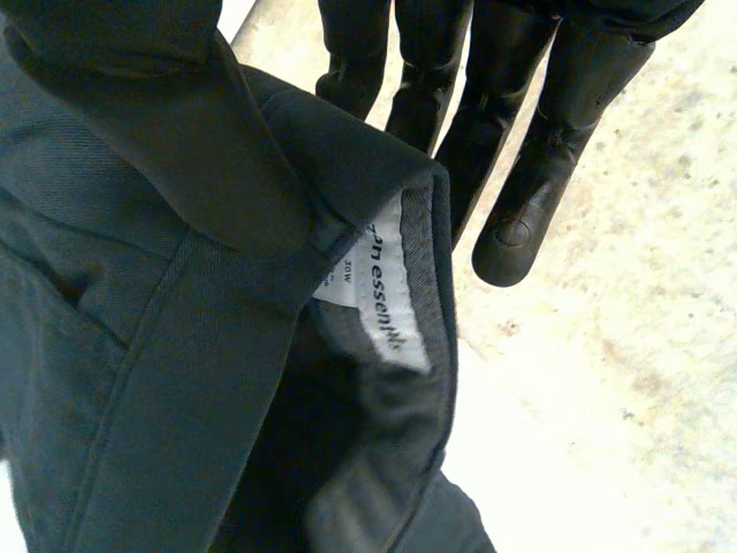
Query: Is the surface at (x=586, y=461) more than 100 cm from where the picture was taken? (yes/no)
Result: no
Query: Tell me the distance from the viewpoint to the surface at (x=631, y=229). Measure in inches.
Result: From where the picture was taken, the surface at (x=631, y=229) is about 25.0 in away.
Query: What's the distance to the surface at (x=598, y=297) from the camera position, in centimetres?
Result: The surface at (x=598, y=297) sits 65.8 cm from the camera.
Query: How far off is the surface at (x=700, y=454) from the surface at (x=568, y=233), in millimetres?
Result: The distance from the surface at (x=568, y=233) to the surface at (x=700, y=454) is 349 mm.
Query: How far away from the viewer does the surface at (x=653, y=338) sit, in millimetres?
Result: Looking through the camera, the surface at (x=653, y=338) is about 630 mm away.
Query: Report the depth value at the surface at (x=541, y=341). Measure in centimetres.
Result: Relative to the camera, the surface at (x=541, y=341) sits at a depth of 69.7 cm.
